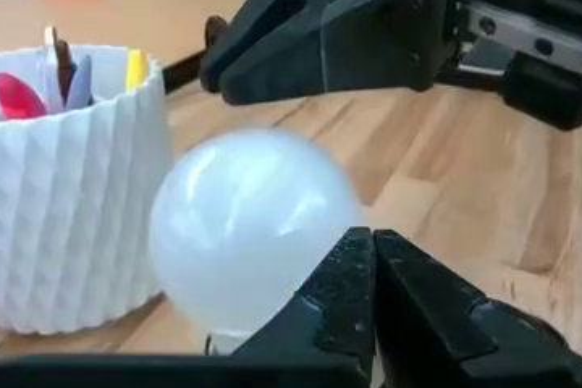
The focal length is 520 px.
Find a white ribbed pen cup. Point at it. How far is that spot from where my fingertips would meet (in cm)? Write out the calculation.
Where the fingertips would meet: at (357, 251), depth ≈ 11.0 cm
White ribbed pen cup: at (42, 185), depth ≈ 22.4 cm
Forward = object depth - fingertip depth = 22.4 - 11.0 = 11.4 cm
Right of the fingertips ≈ -12.5 cm
Down from the fingertips ≈ -0.8 cm
Straight-line distance = √(forward² + right² + down²) = √(11.4² + (-12.5)² + (-0.8)²) = 16.9 cm
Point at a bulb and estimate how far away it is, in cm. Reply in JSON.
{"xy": [256, 204], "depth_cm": 13.7}
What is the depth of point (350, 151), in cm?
45.4
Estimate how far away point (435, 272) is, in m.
0.082
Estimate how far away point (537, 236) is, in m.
0.348
